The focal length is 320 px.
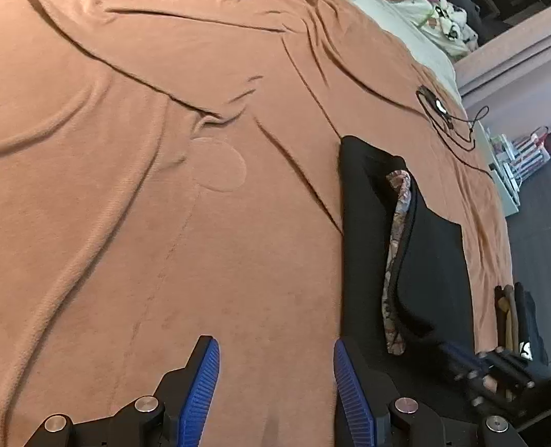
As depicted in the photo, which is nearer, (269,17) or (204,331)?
(204,331)

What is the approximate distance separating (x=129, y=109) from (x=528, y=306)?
72.9 cm

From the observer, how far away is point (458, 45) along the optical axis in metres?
1.266

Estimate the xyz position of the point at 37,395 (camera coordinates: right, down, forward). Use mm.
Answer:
(-123, 84, 111)

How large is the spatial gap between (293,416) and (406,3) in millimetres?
1675

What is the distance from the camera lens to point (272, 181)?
27.7 centimetres

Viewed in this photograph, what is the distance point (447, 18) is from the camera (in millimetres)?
1185

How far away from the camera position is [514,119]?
133.9 cm

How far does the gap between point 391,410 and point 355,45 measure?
608mm

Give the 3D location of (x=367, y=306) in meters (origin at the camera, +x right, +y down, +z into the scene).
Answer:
(0.081, 0.072, 0.267)

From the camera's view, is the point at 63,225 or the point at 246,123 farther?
the point at 246,123

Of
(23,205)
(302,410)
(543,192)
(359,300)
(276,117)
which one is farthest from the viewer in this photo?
(543,192)

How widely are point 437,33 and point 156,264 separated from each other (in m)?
1.707

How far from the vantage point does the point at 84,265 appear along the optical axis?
158 mm

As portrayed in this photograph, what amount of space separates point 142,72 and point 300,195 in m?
0.182

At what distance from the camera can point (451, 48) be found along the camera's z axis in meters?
1.286

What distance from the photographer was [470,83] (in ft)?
4.244

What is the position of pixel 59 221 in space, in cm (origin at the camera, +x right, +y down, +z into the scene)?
(-12.8, -0.5, 15.7)

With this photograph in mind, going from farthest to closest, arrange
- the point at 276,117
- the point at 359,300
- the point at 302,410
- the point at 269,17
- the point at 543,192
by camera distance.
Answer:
the point at 543,192
the point at 269,17
the point at 276,117
the point at 359,300
the point at 302,410

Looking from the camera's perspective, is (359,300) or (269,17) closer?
(359,300)

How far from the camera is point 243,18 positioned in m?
0.375

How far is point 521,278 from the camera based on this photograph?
4.135 ft

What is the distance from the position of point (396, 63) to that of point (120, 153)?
65.2cm
